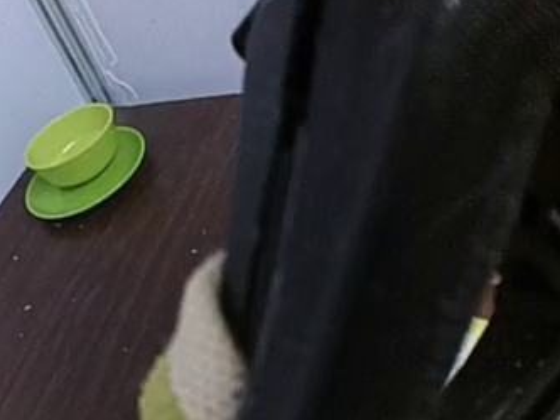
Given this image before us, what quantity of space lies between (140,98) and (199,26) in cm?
17.2

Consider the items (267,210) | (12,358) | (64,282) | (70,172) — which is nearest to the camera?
(267,210)

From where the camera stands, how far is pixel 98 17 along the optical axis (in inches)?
28.48

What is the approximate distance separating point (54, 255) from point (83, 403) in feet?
0.634

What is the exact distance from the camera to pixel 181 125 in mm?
651

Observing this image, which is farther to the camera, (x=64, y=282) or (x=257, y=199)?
(x=64, y=282)

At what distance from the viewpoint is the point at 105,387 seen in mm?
404

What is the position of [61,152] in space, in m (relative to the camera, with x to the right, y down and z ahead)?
(-0.256, -0.072, 0.636)

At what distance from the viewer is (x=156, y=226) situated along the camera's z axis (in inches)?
20.79

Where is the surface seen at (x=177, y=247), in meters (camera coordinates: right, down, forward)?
(-0.091, 0.033, 0.498)

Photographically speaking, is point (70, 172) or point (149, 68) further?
point (149, 68)

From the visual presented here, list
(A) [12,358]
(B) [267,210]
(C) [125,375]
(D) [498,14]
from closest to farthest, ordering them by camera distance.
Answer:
(D) [498,14], (B) [267,210], (C) [125,375], (A) [12,358]

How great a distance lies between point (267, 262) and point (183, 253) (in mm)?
449

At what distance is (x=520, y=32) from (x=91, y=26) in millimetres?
792

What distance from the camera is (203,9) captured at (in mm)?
674

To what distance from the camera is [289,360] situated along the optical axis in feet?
0.129

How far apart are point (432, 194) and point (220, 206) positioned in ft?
1.625

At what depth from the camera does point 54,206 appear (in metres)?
0.587

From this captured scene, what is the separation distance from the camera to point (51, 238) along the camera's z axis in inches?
22.15

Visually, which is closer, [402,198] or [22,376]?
[402,198]

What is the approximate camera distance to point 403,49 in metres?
0.034

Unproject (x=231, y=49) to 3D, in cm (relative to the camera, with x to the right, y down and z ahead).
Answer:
(-5.9, -20.7, 71.2)

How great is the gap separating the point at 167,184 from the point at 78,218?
10.4 centimetres
